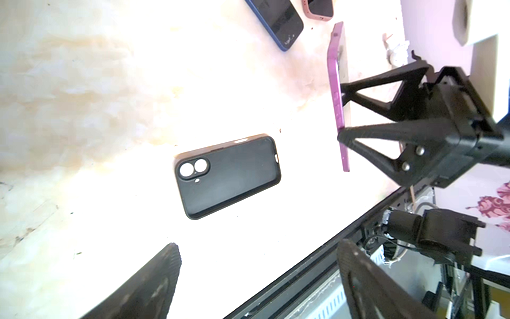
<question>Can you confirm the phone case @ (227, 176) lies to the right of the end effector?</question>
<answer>nope</answer>
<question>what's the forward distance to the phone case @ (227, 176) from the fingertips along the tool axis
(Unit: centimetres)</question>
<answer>14.7 centimetres</answer>
